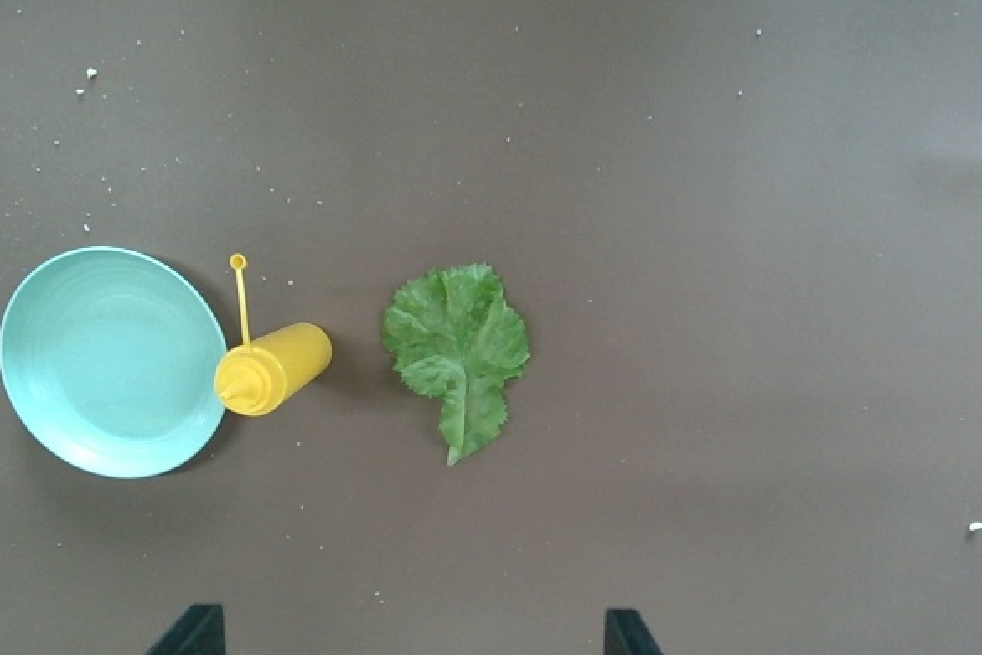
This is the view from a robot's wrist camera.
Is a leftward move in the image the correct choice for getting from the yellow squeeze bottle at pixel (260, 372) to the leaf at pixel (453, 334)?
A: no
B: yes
A
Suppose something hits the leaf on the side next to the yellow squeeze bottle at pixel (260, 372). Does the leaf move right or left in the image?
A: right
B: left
A
